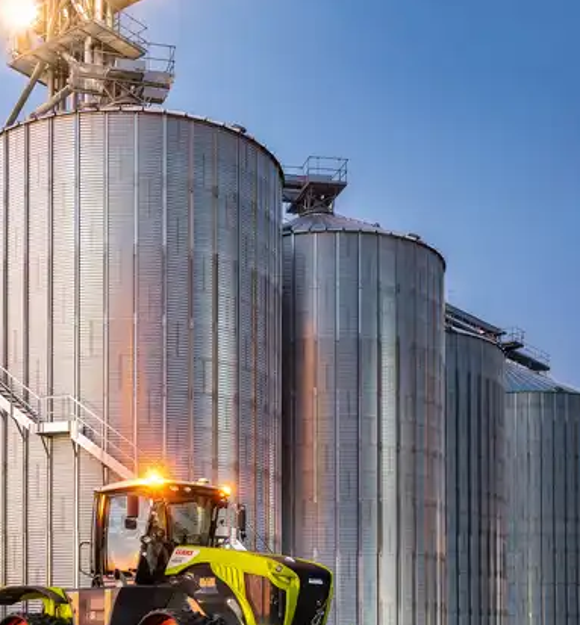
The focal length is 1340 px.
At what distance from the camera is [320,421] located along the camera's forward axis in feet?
142

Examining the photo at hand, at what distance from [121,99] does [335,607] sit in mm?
19215

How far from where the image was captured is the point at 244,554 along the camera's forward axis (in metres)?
21.7

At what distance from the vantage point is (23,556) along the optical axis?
3523 centimetres

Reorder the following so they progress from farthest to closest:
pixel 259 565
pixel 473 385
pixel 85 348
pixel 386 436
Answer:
pixel 473 385 → pixel 386 436 → pixel 85 348 → pixel 259 565

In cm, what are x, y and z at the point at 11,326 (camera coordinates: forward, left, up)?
(3668, 766, -37)

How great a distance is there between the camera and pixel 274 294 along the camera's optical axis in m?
39.9

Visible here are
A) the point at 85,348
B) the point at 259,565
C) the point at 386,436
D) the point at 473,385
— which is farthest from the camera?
the point at 473,385

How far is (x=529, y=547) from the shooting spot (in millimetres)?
61381

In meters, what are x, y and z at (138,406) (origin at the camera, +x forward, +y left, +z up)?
(35.22, 3.99, -2.48)

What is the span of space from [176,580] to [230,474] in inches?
560

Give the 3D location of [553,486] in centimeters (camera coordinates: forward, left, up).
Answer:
(6244, -1227, -811)

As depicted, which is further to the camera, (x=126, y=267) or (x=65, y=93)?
(x=65, y=93)

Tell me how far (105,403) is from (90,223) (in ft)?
16.2

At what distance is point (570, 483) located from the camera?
6305cm

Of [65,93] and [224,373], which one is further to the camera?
[65,93]

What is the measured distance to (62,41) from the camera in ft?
153

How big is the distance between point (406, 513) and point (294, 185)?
52.6 ft

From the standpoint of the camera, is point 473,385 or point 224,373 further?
point 473,385

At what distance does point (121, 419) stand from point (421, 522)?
13.4 meters

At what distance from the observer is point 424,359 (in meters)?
45.7

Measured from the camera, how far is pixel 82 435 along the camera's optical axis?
34.7 m

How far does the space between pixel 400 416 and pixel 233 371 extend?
911cm
